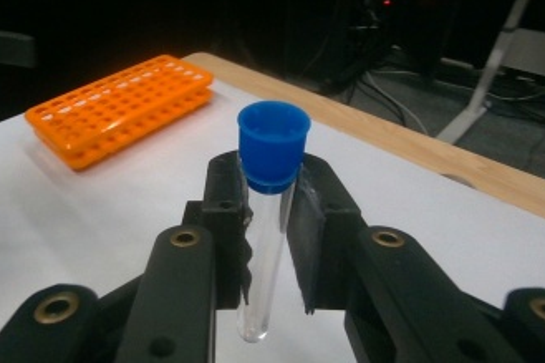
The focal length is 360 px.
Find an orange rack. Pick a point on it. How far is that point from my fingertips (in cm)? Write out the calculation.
Where the fingertips would meet: pixel (258, 191), depth ≈ 11.2 cm
Orange rack: pixel (86, 123), depth ≈ 44.9 cm
Forward = object depth - fingertip depth = 44.9 - 11.2 = 33.7 cm
Right of the fingertips ≈ -18.7 cm
Down from the fingertips ≈ -6.0 cm
Total distance = √(forward² + right² + down²) = √(33.7² + (-18.7)² + (-6.0)²) = 39.0 cm
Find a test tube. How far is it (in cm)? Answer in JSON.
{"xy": [275, 123], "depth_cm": 7.3}
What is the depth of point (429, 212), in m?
0.372
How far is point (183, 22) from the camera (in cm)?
150.2
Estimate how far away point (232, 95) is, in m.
0.576
